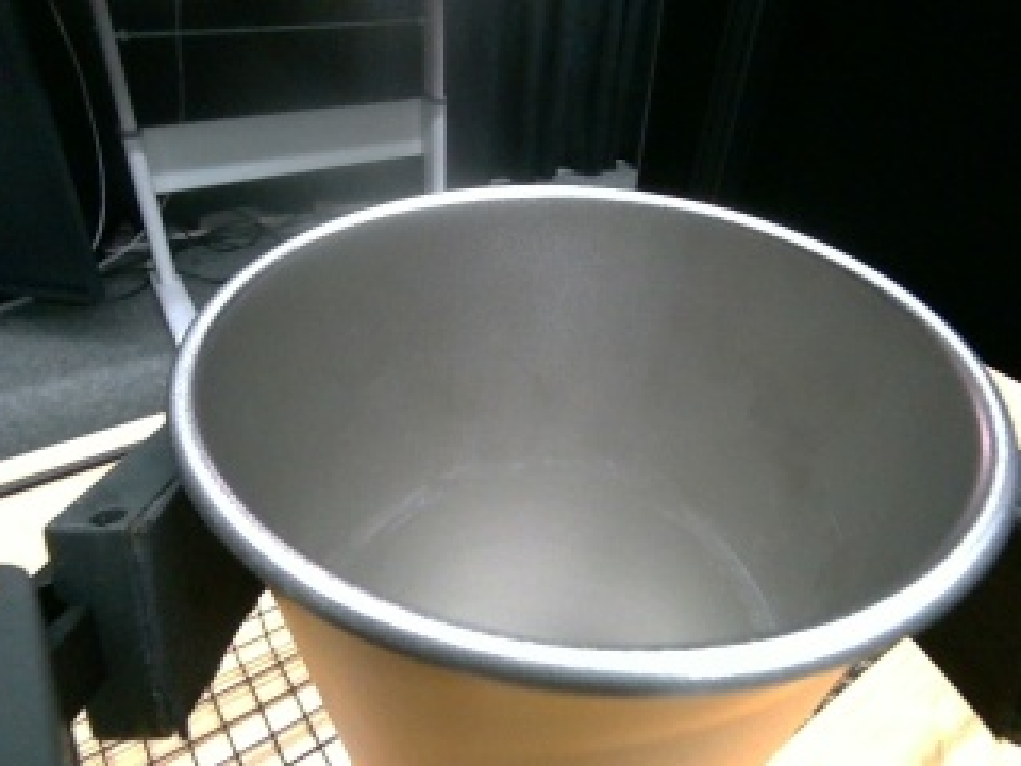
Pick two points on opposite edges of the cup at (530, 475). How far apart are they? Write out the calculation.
True size ≈ 6.7 cm
Endpoints: (183, 475), (1013, 475)
Size in the image = 1013 - 183 = 830 px
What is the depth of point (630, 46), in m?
2.250
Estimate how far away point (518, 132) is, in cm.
224.6
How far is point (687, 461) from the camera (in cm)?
10.7
